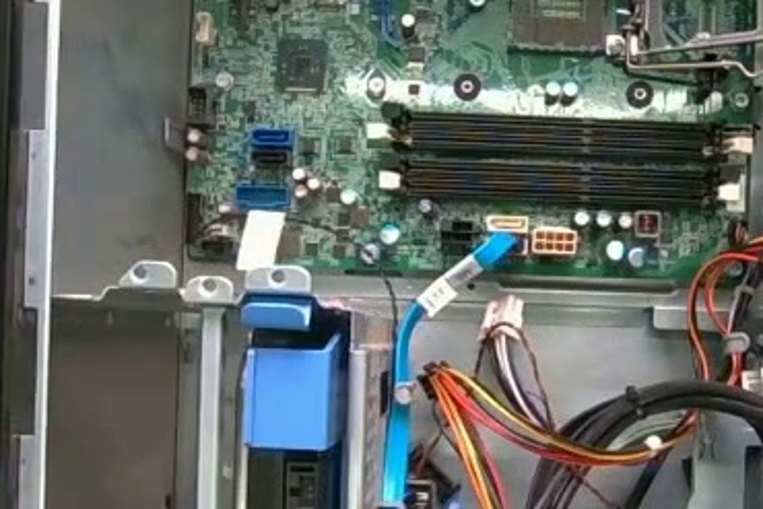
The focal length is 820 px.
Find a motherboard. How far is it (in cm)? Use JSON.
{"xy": [465, 38], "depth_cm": 35.6}
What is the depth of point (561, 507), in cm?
31.5
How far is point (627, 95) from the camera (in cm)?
35.7
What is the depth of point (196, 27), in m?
0.353
